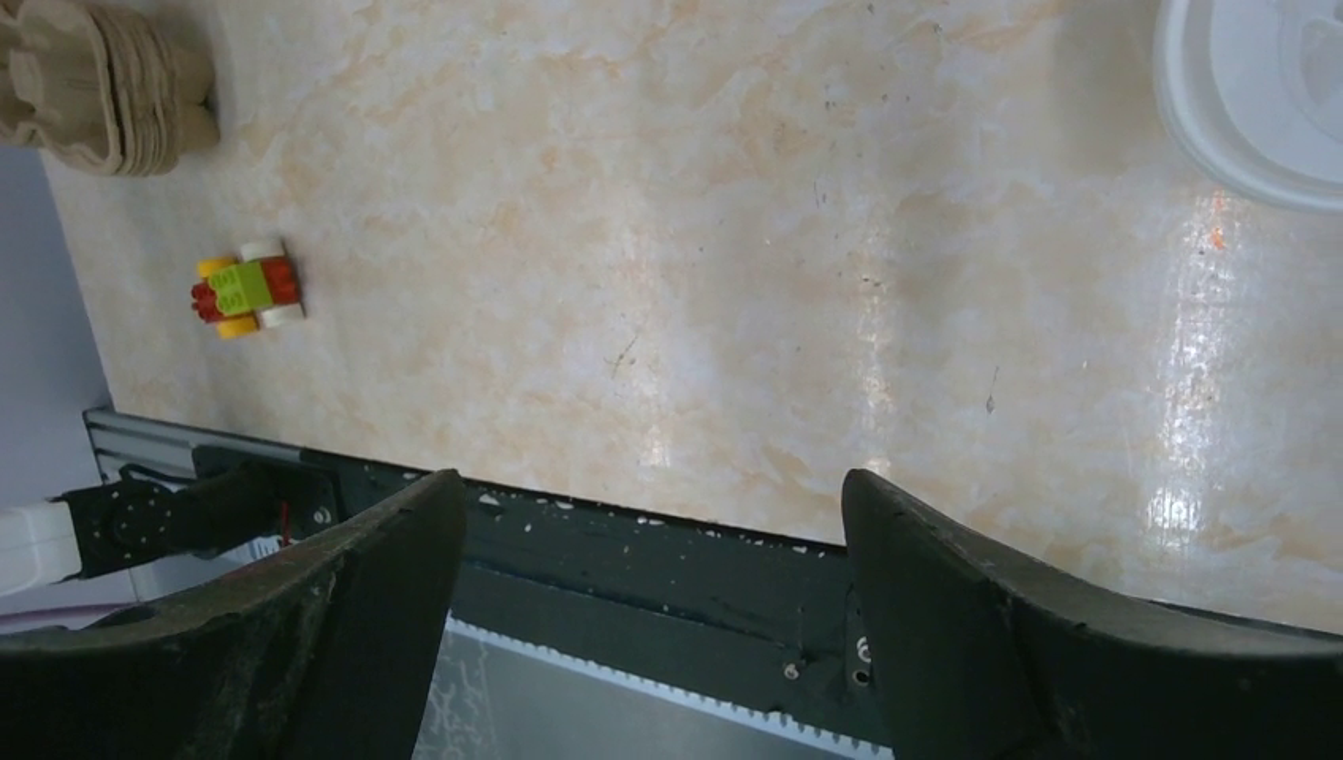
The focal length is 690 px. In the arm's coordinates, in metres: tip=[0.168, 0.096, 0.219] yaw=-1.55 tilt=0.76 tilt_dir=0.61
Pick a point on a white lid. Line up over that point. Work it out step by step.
White lid: pixel (1247, 62)
Where the gripper would land: (863, 331)
Offset right in the picture ~ 0.105 m
Offset up in the picture ~ 0.091 m
Picture right, in the arm's axes = (cos(yaw), sin(yaw)) = (cos(-1.55), sin(-1.55)) = (0.021, -1.000)
Picture up, in the arm's axes = (-sin(yaw), cos(yaw)) = (1.000, 0.021)
Move = offset right * picture right + offset up * picture up = 0.105 * (0.021, -1.000) + 0.091 * (1.000, 0.021) = (0.093, -0.103) m
Target = tip + move = (0.168, 0.096) + (0.093, -0.103) = (0.261, -0.007) m
Length of the move = sqrt(0.093**2 + (-0.103)**2) = 0.139 m
Lined up already (within 0.02 m)? 0.139 >= 0.02, so no
